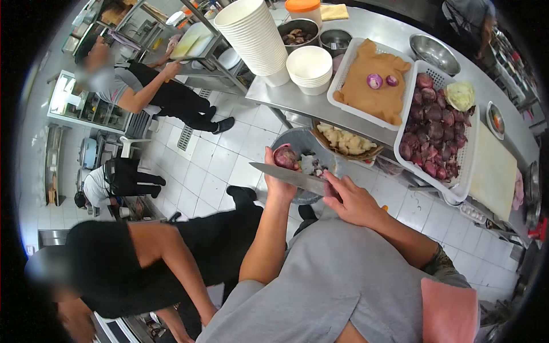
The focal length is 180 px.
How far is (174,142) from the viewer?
1995mm

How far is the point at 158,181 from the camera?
2.07 metres

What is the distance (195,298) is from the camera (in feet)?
1.18

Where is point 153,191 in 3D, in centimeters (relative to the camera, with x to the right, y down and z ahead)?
(-198.4, 27.2, 208.2)

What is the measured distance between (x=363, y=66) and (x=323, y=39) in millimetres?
183

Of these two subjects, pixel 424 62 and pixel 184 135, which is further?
pixel 184 135

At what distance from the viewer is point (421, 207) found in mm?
1241

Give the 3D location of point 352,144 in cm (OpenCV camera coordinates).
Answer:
(30.6, -13.2, 75.7)

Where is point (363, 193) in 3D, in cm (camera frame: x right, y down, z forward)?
(17.9, 4.6, 37.6)

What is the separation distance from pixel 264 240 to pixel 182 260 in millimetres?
238

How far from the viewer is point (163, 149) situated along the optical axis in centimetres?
207.9

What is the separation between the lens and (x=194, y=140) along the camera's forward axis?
1.91 metres

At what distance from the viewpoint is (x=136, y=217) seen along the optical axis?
1629 millimetres

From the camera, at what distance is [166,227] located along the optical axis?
1.325ft

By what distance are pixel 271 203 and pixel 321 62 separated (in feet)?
1.47

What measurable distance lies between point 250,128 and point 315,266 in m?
1.58

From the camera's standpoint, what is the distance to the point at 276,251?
0.38m

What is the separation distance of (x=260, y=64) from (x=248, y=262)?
54.7 cm

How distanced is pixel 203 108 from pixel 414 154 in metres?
1.88
